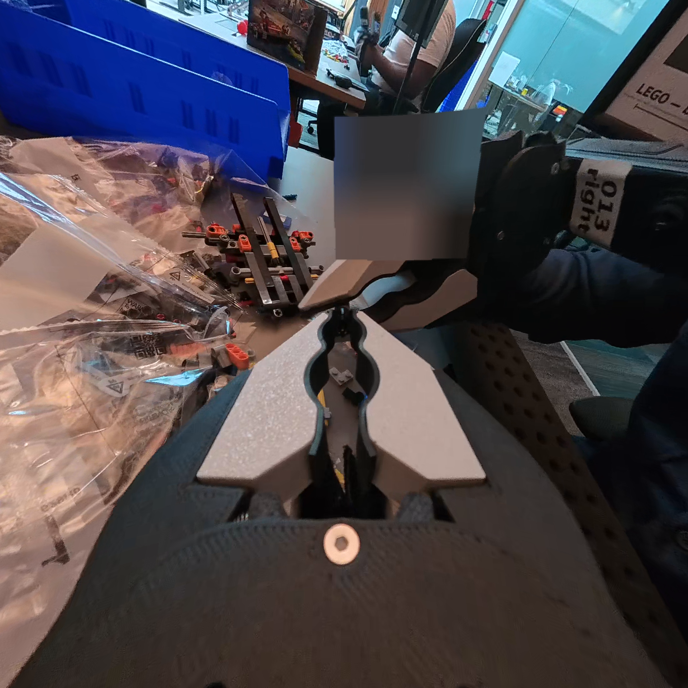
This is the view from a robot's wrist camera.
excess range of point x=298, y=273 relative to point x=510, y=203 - 0.117 m
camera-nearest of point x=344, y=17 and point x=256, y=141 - point x=256, y=141
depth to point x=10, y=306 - 0.158 m
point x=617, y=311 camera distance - 0.318 m
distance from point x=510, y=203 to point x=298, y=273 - 0.173 m
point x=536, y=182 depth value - 0.150 m
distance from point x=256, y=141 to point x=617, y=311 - 0.446 m
